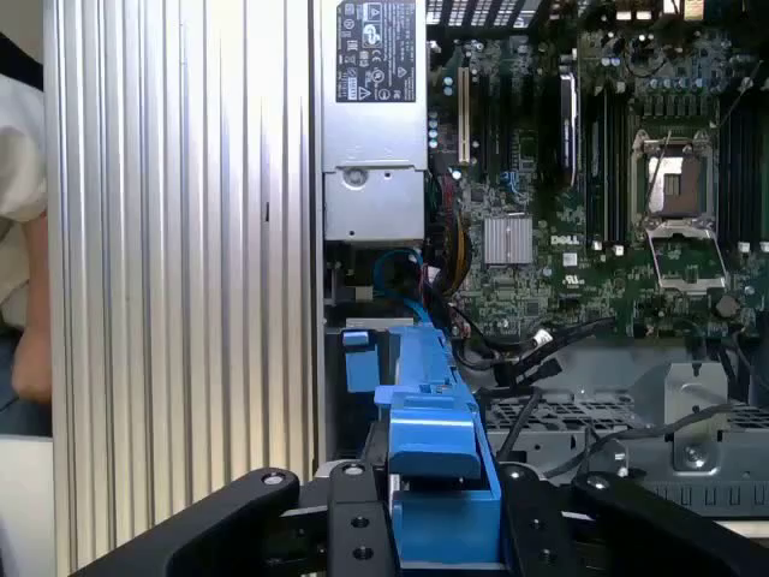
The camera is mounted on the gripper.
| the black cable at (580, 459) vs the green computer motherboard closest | The black cable |
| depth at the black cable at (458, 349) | 44.2 centimetres |
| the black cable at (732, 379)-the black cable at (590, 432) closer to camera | The black cable at (590, 432) |
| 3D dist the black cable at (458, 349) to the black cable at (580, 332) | 15.2 centimetres |
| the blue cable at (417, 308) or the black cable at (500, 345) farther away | The black cable |
